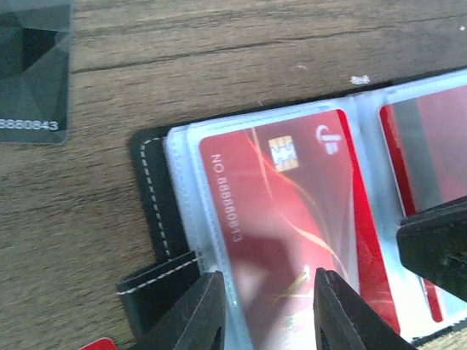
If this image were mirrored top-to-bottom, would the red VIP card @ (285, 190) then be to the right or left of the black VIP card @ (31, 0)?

Right.

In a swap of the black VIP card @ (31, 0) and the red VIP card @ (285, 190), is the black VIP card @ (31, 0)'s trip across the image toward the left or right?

Right.

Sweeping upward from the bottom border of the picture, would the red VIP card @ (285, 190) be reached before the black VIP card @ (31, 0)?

Yes.

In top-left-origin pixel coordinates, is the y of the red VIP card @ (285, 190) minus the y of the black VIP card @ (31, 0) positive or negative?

Positive.

